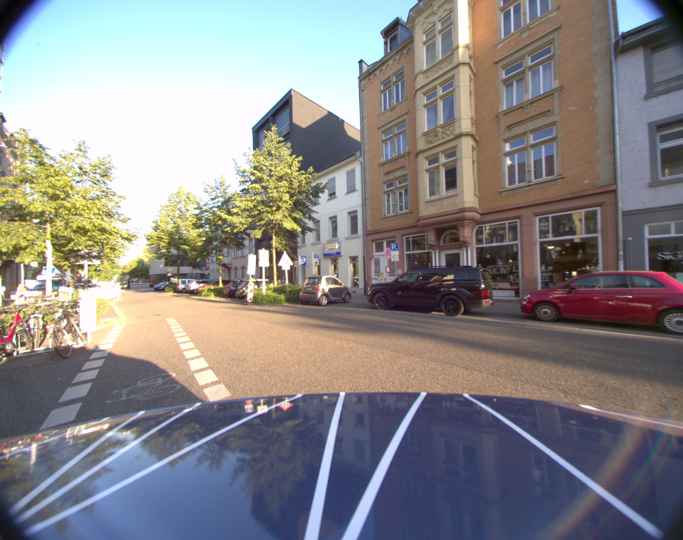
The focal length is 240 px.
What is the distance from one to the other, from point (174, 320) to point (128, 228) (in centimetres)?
1183

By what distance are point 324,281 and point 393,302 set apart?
4.15m

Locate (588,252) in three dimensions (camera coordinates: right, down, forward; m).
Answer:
(10.18, -0.85, 9.96)

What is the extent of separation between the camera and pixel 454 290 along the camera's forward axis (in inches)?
318

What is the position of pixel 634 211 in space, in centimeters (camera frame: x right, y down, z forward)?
(1034, -216, 851)

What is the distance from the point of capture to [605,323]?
624 cm

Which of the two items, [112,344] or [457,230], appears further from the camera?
[457,230]

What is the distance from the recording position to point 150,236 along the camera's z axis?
29496mm

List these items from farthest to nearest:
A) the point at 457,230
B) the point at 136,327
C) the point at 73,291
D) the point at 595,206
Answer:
the point at 73,291
the point at 457,230
the point at 595,206
the point at 136,327

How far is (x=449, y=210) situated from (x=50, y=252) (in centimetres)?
1593

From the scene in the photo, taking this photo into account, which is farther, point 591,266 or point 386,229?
point 386,229

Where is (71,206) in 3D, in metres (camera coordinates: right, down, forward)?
(-9.17, -2.21, 8.09)

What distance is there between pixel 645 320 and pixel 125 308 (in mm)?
22294

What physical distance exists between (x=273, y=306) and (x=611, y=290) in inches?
514

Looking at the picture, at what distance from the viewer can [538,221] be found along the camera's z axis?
12.6 meters

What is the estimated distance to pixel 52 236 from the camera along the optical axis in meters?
8.85

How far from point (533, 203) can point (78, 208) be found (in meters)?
17.7

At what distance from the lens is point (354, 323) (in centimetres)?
788

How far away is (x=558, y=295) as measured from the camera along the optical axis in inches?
273

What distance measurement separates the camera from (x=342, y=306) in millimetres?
12877

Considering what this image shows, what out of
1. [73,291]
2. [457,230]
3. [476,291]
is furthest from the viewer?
[73,291]

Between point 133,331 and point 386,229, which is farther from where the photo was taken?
point 386,229

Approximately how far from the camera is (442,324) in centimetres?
761
